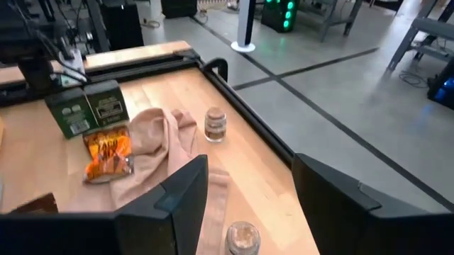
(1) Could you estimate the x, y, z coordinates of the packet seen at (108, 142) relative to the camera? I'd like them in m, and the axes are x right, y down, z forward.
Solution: (-0.211, 0.027, 0.410)
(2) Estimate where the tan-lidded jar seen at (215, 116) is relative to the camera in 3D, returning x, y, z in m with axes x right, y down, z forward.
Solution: (-0.021, -0.019, 0.418)
